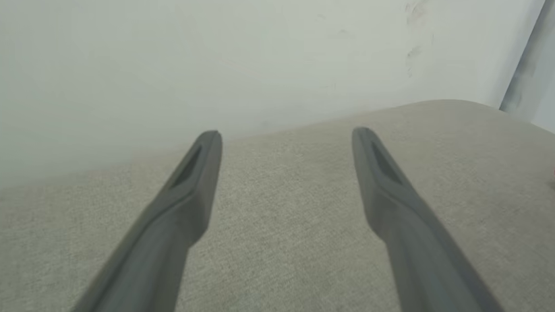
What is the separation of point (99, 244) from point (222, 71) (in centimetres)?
32.2

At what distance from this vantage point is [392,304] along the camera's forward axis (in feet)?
0.643

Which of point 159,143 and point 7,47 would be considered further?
point 159,143

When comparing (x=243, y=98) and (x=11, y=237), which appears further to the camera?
(x=243, y=98)

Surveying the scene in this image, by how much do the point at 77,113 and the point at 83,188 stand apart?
18.9 cm

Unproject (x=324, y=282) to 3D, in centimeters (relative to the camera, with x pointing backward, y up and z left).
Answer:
(-20.7, -7.5, -2.8)

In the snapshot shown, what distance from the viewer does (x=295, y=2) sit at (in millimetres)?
483

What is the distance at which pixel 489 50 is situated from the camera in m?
0.811

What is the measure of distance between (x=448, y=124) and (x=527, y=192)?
148 mm

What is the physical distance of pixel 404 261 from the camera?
0.234ft

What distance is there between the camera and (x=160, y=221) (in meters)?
0.074

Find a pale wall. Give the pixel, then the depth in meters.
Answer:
[175,5], 0.409 meters

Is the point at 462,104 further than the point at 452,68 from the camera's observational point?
No

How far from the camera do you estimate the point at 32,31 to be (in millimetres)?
358

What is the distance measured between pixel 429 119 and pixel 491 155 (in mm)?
99

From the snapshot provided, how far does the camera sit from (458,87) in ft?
2.710

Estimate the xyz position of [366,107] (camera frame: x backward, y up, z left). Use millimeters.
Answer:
(-688, 105, -190)

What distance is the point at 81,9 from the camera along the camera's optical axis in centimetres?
36.7
